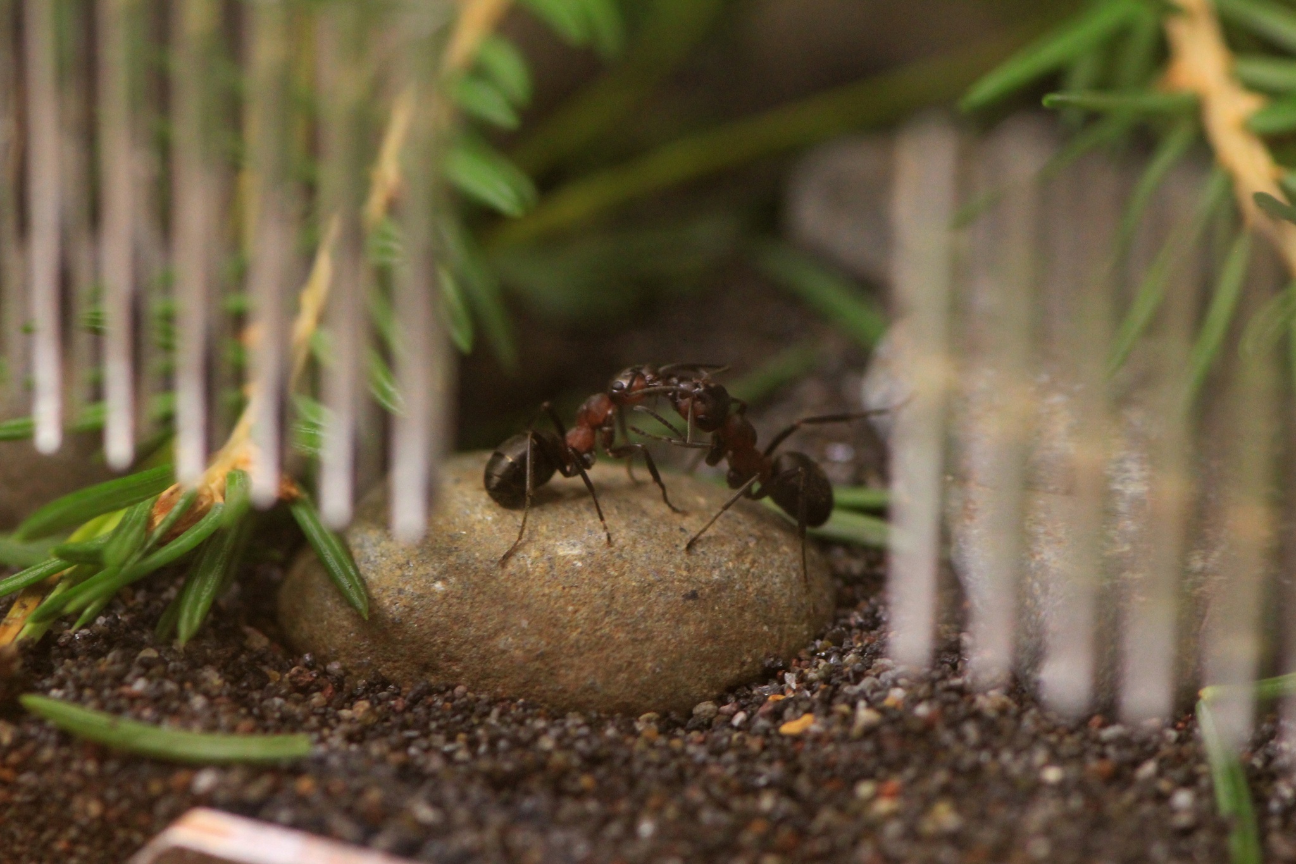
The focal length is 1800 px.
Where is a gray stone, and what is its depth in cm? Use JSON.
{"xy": [571, 593], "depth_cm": 6.5}
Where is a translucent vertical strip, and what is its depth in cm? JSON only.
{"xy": [998, 393], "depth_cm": 7.3}
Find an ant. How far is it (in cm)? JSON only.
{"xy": [753, 463], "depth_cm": 7.5}
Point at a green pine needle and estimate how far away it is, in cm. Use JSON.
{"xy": [166, 737], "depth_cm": 5.8}
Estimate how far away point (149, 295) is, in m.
0.07
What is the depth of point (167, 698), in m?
0.06
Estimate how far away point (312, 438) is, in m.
0.07
